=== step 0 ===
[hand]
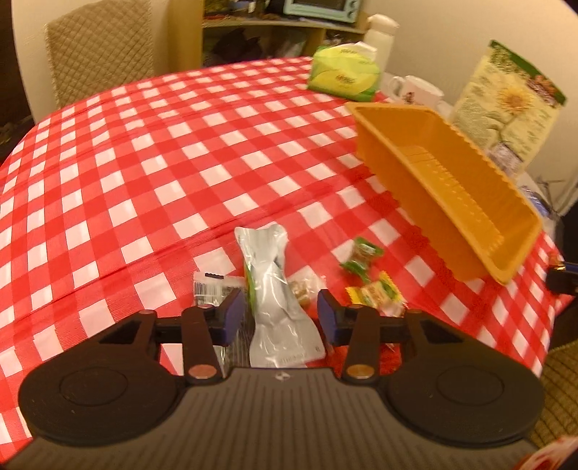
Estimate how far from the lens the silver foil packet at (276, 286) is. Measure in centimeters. That's 18.6 centimeters.
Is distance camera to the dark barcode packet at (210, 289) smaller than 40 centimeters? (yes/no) Yes
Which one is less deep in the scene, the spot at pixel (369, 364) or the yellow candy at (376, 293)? The spot at pixel (369, 364) is closest.
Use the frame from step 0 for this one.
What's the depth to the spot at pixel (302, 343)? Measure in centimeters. Estimated at 16.9 centimeters.
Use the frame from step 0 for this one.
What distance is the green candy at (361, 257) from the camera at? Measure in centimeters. 23.1 centimeters, roughly.
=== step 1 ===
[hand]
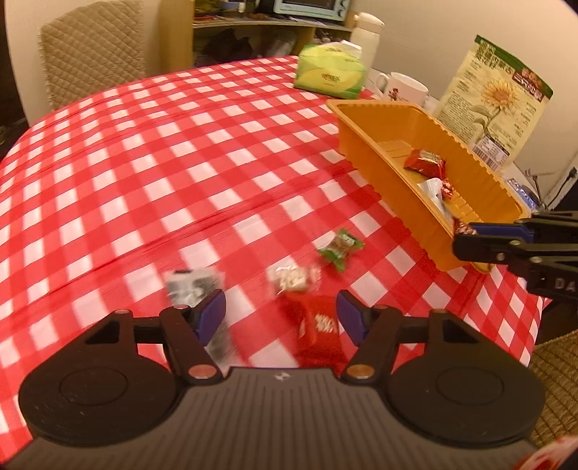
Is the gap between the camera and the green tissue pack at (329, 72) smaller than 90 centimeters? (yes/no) Yes
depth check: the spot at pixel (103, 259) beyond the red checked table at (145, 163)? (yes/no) No
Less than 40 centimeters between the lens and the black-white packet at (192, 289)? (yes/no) Yes
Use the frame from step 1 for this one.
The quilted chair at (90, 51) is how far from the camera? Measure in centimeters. Its depth is about 65.1 centimeters.
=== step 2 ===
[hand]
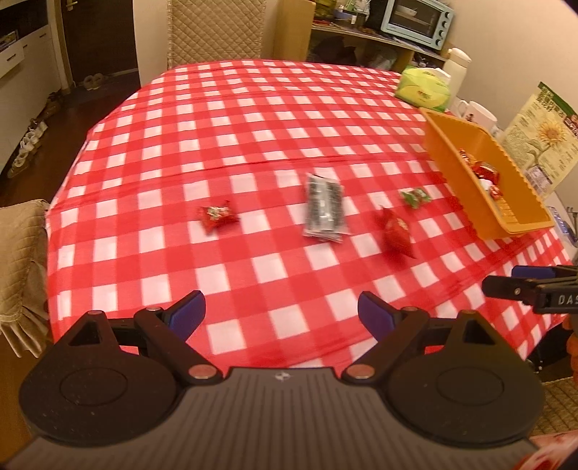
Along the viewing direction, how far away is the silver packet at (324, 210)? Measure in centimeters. Around 28.2 centimeters.
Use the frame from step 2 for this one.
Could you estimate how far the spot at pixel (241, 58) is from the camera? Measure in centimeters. That's 105.4 centimeters.
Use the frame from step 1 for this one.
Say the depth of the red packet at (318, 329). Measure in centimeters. About 17.7 centimeters from the camera.
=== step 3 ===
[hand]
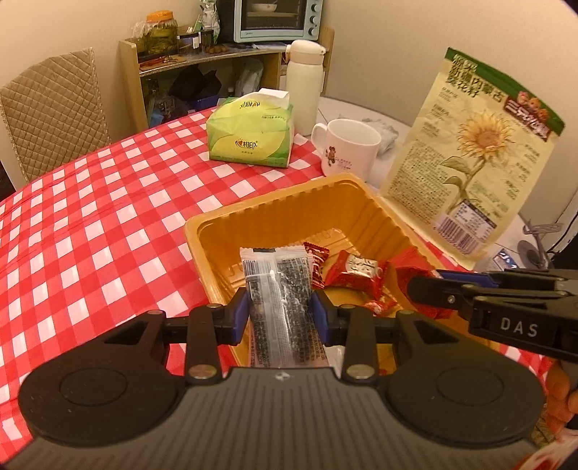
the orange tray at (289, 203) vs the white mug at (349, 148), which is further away The white mug sits farther back.
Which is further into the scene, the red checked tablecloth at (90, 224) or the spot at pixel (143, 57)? The spot at pixel (143, 57) is further.
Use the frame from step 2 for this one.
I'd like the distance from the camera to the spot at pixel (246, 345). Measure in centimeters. Around 20.8 centimeters.
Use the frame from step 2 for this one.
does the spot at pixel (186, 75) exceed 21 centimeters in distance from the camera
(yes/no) Yes
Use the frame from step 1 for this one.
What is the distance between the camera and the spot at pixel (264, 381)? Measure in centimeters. The camera is 5.6 centimeters from the spot at pixel (264, 381).
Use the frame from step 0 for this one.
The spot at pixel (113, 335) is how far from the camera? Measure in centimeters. Estimated at 7.3 centimeters.
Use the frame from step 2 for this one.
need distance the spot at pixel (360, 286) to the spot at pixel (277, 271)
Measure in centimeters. Roughly 8.4 centimeters in a straight line.
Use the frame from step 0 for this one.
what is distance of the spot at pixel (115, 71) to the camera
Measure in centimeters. Looks like 76.8 centimeters.
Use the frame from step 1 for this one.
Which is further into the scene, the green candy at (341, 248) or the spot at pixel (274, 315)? That's the green candy at (341, 248).
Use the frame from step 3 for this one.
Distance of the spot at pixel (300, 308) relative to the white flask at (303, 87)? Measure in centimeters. The distance is about 42.5 centimeters.
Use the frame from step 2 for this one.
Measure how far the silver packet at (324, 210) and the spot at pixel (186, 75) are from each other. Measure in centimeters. That's roughly 47.8 centimeters.
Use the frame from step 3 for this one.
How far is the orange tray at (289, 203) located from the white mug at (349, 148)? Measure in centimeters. Approximately 13.4 centimeters.
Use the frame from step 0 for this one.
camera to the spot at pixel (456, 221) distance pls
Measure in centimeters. Somewhere near 20.8 centimeters.
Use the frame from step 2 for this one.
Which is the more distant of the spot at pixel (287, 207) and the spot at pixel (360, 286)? My answer is the spot at pixel (287, 207).
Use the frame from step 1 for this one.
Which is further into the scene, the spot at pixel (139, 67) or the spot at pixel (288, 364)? The more distant is the spot at pixel (139, 67).
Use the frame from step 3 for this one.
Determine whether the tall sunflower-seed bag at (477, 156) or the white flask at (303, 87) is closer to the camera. The tall sunflower-seed bag is closest.
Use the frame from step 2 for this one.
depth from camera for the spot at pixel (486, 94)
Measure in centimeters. 95.8 centimeters, roughly.
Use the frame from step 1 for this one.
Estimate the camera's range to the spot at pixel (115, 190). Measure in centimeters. Somewhere near 26.2 centimeters.
